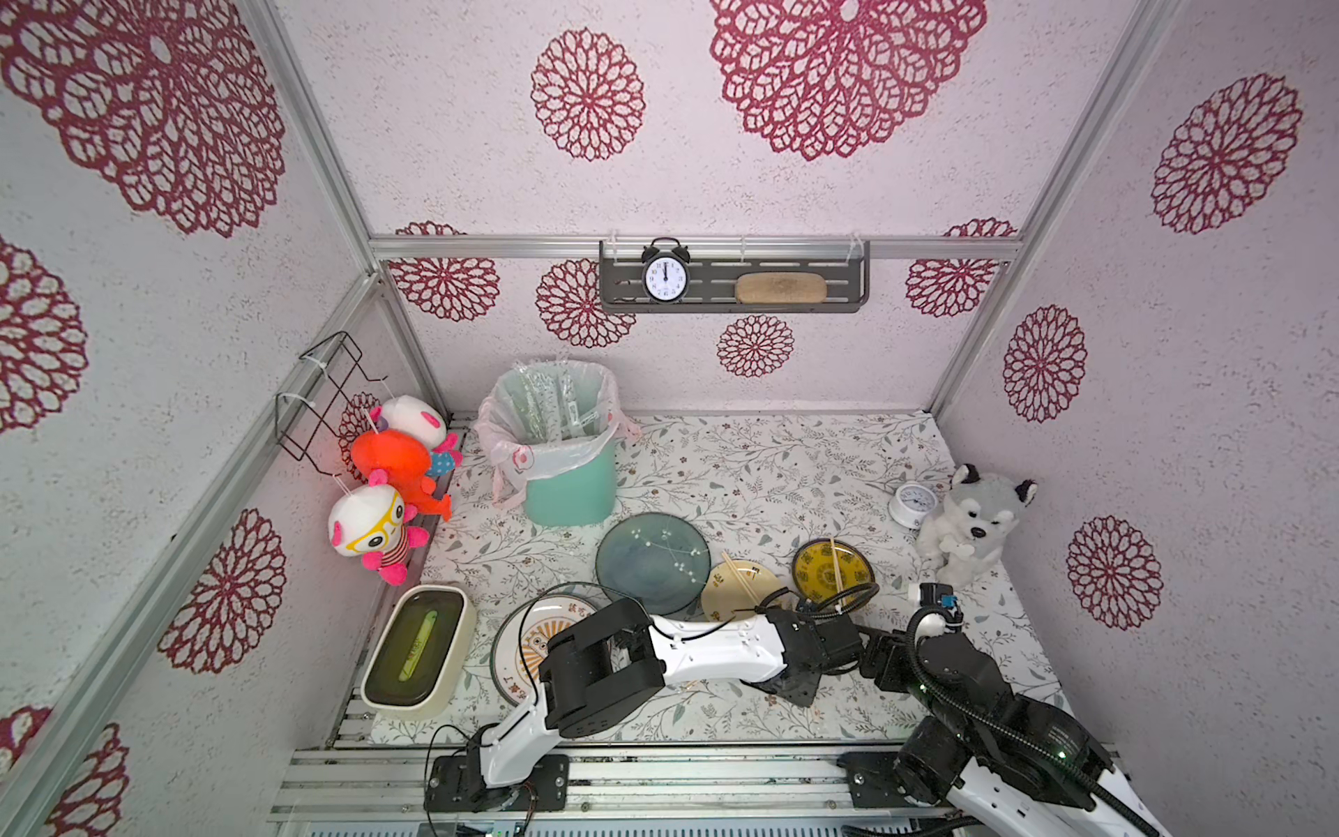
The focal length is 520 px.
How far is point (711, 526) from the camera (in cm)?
104.5
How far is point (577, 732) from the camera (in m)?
0.51
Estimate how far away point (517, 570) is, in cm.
97.8
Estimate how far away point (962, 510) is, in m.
0.86
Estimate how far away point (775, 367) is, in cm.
119.8
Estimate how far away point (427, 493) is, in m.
1.01
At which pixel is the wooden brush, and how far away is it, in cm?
(750, 288), 92.6 cm
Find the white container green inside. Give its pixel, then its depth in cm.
(420, 620), 86.6 cm
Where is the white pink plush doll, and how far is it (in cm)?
(413, 414), 95.4 cm
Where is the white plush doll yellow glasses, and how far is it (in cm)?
(385, 538), 83.6 cm
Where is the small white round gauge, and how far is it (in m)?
(912, 501), 1.031 m
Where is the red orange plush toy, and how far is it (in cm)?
(388, 453), 91.3 cm
